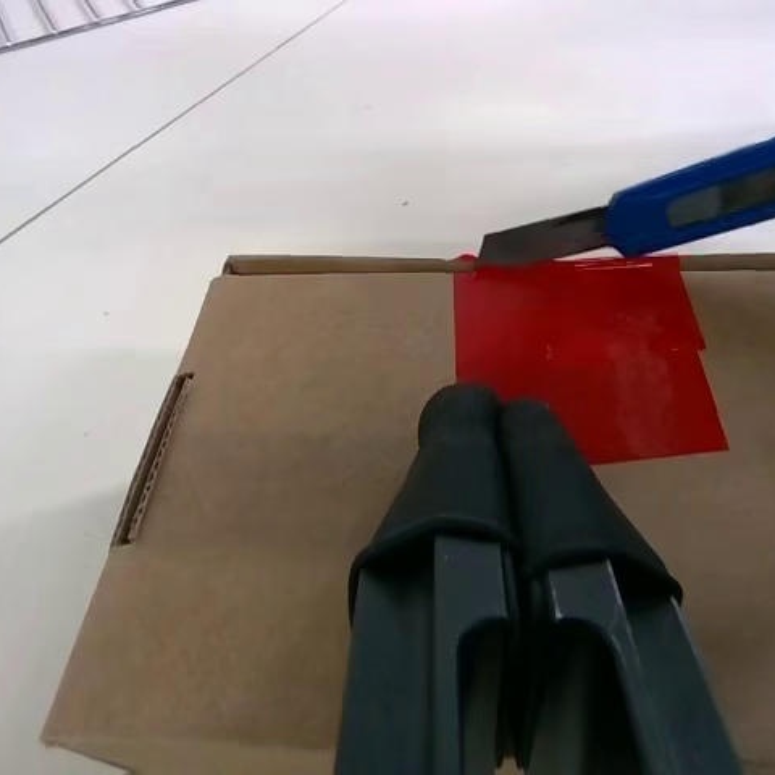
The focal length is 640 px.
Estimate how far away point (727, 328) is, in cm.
12.7
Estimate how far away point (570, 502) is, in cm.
7.0
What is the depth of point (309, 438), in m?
0.111
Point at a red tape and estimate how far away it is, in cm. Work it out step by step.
Location: (598, 338)
Edges: (458, 372), (698, 351)
Apparent size = √((698 − 458)² + (372 − 351)²) = 241 px
Actual size ≈ 4.7 cm
Depth = focal length × actual size ÷ apparent size = 640 × 4.7 ÷ 241 = 12.5 cm
